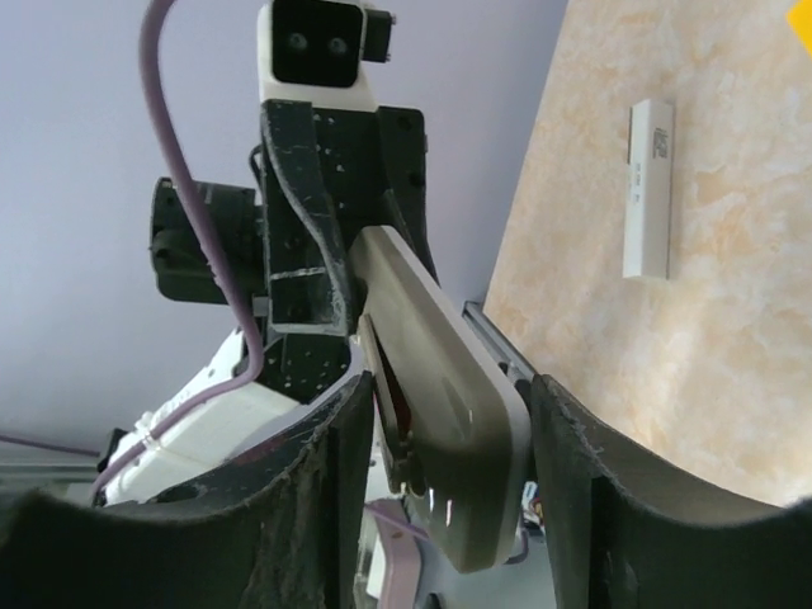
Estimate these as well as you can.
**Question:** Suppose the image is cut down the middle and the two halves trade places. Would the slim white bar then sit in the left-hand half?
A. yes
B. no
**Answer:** A.

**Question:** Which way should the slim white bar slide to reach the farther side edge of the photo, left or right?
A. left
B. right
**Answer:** A.

